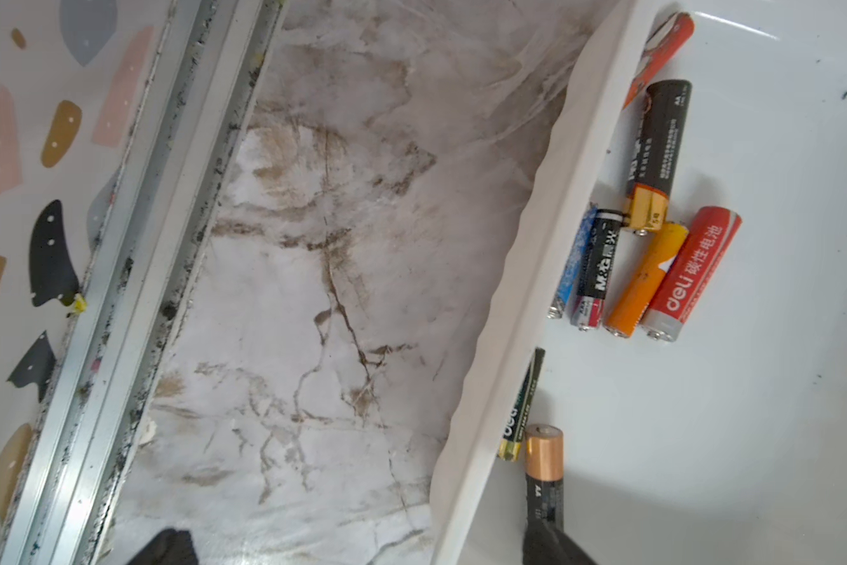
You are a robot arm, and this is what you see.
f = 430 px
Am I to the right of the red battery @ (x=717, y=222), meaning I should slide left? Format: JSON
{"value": false}
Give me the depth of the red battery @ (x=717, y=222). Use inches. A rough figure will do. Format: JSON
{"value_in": 6}
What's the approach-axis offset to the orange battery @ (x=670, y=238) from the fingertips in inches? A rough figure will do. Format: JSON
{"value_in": 4}
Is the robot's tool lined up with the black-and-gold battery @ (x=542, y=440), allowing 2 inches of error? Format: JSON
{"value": false}
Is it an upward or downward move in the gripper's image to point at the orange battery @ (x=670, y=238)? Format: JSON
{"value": "up"}
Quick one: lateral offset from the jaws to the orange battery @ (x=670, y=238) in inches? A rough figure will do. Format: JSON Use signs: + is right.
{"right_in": 5}
